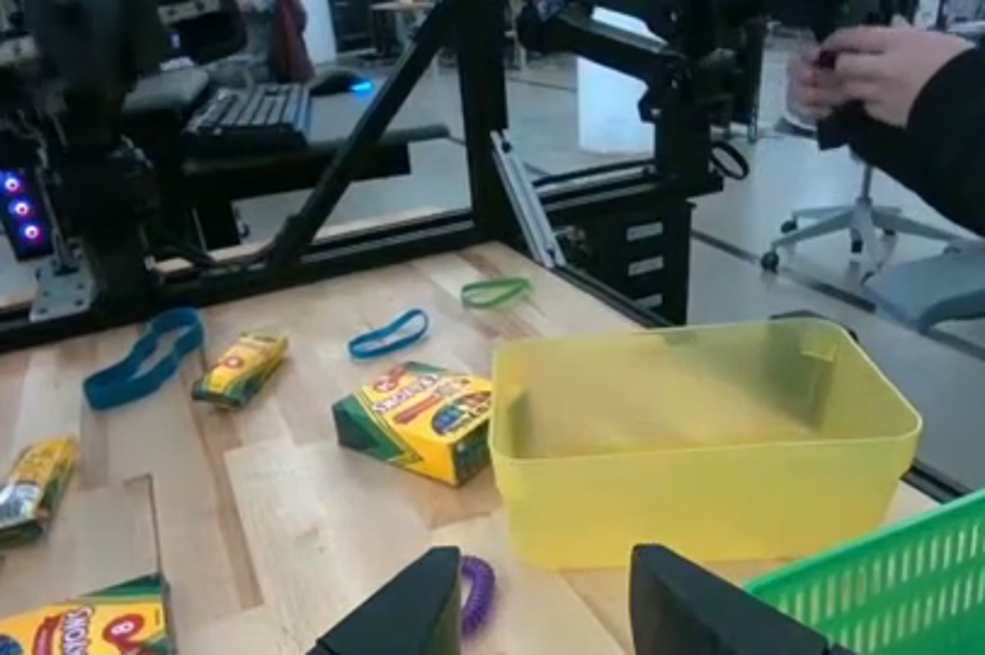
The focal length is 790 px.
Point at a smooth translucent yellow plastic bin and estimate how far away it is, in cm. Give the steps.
Position in the image: (651, 469)
Edge pixels: (494, 460), (920, 428)
Apparent size = sqrt((920 - 494)**2 + (460 - 428)**2) = 427 px
Actual size ~ 18.3 cm
Distance from the camera = focal length * actual size / apparent size = 790 * 18.3 / 427 = 33.9 cm
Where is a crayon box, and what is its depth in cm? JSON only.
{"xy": [413, 418], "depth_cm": 45.8}
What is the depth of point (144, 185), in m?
0.660
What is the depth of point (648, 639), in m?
0.097
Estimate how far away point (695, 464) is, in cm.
33.1
